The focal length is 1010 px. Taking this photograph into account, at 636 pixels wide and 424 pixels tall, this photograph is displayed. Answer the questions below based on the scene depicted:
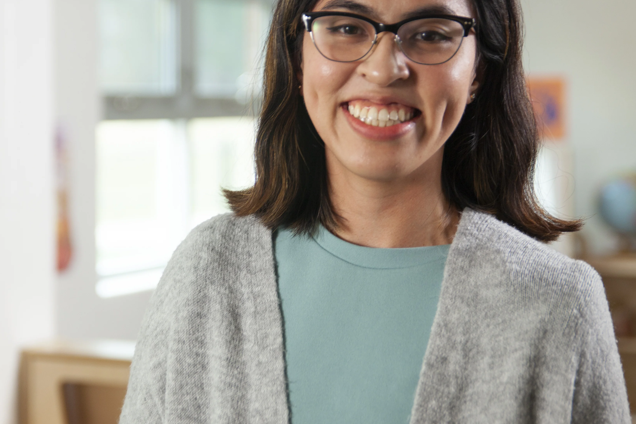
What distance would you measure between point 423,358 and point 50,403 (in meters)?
1.76

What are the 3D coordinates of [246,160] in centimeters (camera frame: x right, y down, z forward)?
(-34, -24, 472)

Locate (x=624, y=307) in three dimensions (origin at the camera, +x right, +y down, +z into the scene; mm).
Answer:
(1667, 515, 5648)

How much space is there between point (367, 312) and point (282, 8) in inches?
13.4

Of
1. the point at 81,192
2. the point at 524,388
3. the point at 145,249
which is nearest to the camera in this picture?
the point at 524,388

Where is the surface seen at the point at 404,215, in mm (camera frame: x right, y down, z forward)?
(91, 4, 1075)

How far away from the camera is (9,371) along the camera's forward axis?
255 centimetres

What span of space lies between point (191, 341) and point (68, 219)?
2.73m

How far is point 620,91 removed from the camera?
5661 millimetres

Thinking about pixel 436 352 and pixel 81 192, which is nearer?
pixel 436 352

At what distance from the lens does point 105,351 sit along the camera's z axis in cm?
254

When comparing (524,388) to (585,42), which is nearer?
(524,388)

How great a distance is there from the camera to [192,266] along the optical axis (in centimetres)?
113

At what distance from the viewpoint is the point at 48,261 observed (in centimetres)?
267

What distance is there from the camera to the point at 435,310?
103 centimetres

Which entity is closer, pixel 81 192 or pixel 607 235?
pixel 81 192

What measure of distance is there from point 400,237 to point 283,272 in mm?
137

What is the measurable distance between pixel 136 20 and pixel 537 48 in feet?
8.39

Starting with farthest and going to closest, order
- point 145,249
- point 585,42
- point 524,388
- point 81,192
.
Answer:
point 585,42 → point 145,249 → point 81,192 → point 524,388

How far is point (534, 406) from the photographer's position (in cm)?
98

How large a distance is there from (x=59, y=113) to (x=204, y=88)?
1.17 meters

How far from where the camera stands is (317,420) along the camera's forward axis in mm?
1035

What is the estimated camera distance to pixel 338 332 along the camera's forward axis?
1.05 meters
